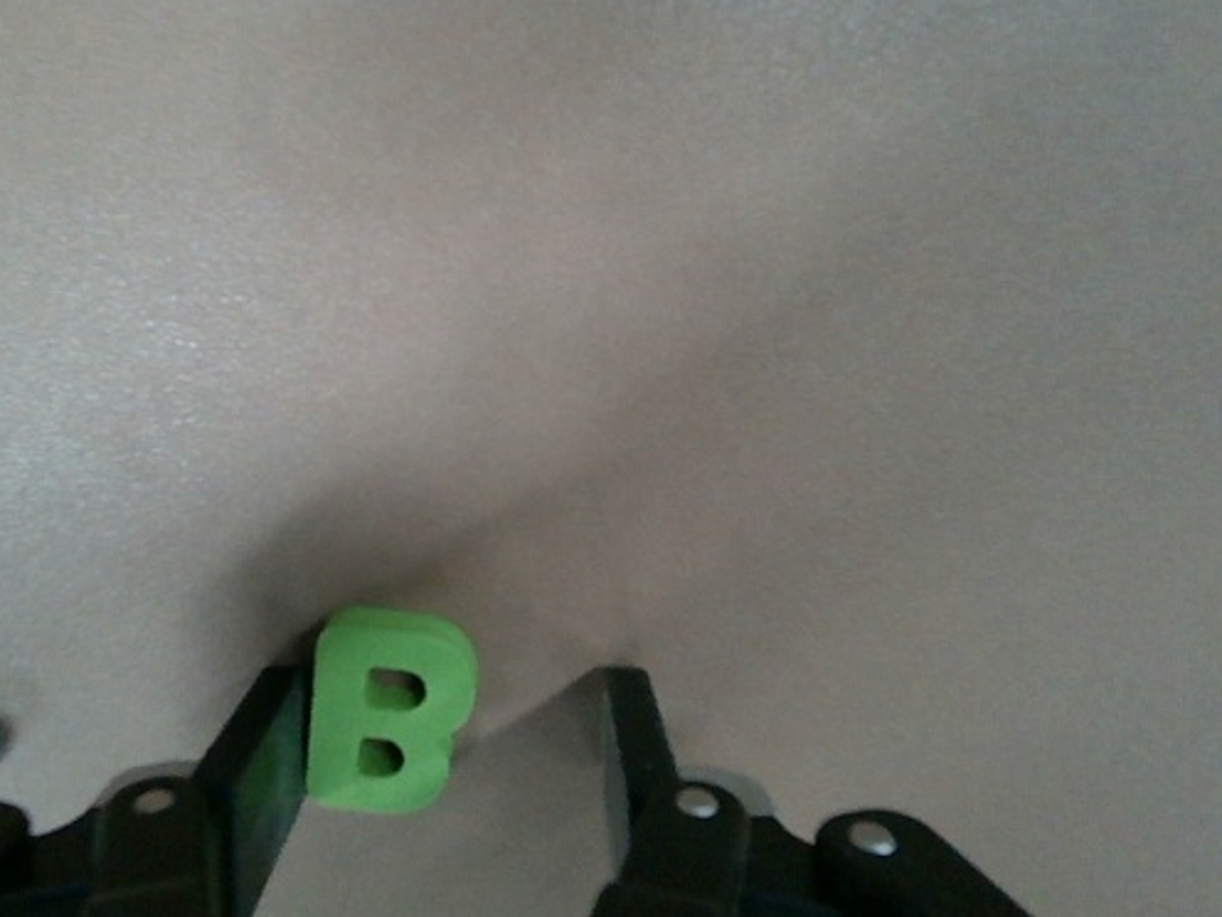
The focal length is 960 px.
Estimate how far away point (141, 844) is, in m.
0.105
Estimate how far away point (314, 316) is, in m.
0.142
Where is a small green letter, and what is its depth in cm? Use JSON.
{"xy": [395, 674], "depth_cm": 15.2}
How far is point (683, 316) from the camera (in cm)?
14.3
